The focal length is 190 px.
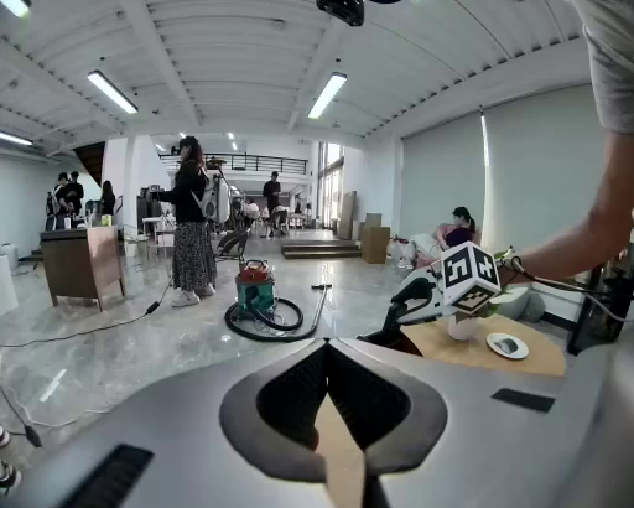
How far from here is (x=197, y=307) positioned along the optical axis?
1543 mm

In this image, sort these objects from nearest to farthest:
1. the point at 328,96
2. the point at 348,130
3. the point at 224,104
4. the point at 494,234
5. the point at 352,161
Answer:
the point at 494,234 → the point at 328,96 → the point at 224,104 → the point at 348,130 → the point at 352,161

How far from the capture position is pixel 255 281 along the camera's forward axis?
4.482 ft

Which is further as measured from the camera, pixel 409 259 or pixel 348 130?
pixel 348 130

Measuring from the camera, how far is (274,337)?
121.1 cm

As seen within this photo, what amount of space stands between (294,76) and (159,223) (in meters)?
2.672

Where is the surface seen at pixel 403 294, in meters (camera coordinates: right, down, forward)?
(0.175, 0.083, 0.356)

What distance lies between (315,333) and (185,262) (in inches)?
50.48

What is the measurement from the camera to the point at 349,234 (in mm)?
4892

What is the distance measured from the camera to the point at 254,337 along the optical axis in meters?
1.201

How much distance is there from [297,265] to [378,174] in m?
2.652

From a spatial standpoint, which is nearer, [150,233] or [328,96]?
[328,96]

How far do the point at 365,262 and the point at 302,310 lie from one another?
90.94 inches

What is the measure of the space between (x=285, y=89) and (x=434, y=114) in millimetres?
2375

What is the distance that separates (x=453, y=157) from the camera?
2.267 meters

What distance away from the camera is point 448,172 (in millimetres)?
2393

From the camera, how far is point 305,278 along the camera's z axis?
8.384 ft

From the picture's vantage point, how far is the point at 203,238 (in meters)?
1.597

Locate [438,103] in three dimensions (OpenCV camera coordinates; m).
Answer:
(1.840, -2.283, 2.027)

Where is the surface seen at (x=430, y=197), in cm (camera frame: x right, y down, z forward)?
(193.5, -95.9, 280.6)

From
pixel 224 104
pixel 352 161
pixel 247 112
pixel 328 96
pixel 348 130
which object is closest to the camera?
pixel 328 96

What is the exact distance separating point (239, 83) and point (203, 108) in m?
1.084

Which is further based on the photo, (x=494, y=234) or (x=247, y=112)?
(x=247, y=112)
